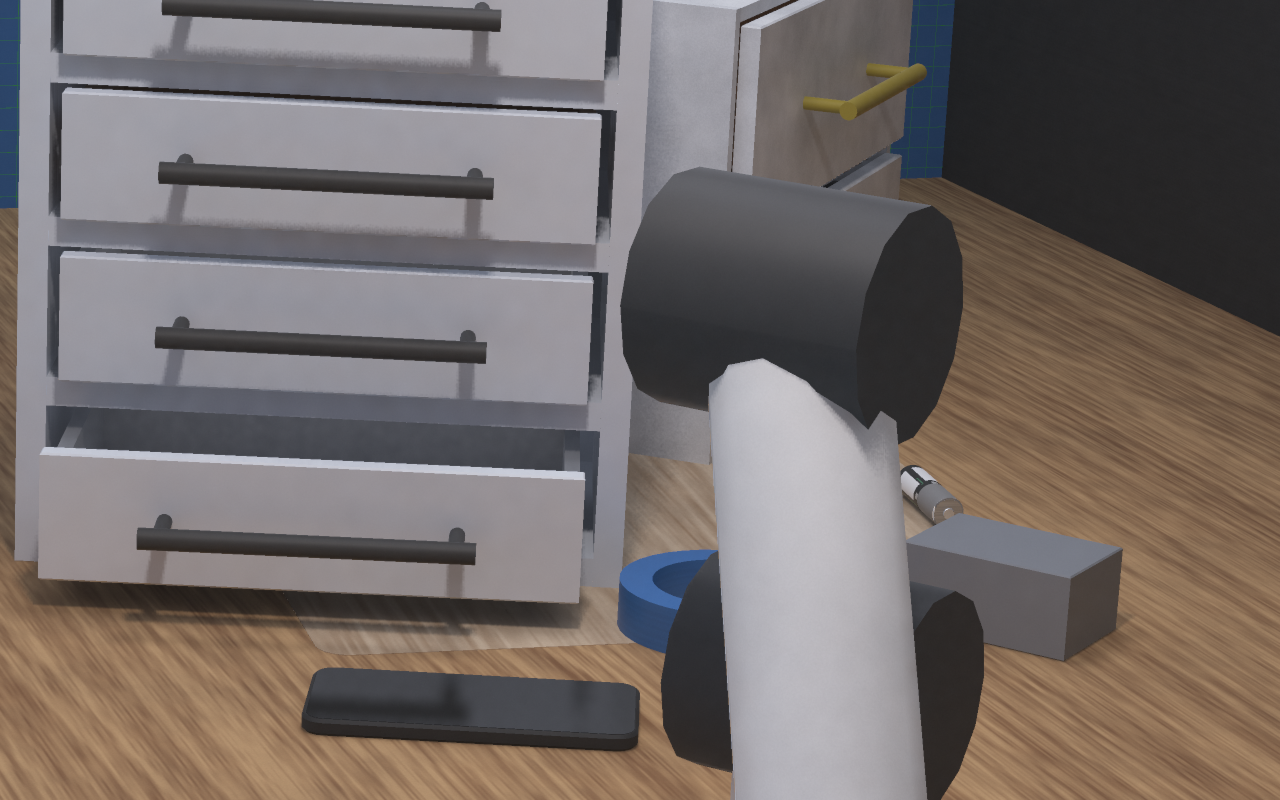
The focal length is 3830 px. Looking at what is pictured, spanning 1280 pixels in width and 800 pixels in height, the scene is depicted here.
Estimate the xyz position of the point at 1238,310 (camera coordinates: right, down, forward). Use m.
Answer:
(0.415, -0.062, 2.658)

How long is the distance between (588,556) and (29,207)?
1.112 feet

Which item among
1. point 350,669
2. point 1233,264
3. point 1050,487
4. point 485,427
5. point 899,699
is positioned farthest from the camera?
point 1233,264

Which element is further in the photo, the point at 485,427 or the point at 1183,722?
the point at 485,427

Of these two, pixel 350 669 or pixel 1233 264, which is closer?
pixel 350 669

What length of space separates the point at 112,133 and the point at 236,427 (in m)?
0.224

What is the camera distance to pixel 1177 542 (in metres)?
2.131

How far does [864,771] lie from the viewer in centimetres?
135.2

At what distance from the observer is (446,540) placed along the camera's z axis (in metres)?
1.906

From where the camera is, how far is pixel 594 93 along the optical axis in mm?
1930

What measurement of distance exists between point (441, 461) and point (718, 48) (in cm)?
29.0

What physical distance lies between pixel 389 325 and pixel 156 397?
0.420 ft

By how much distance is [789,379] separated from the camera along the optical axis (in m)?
1.390

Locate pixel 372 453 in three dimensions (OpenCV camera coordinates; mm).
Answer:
(-146, 29, 2086)

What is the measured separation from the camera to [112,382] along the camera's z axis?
76.89 inches

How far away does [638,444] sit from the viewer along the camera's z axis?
2242 mm

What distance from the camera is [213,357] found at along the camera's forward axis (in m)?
1.950
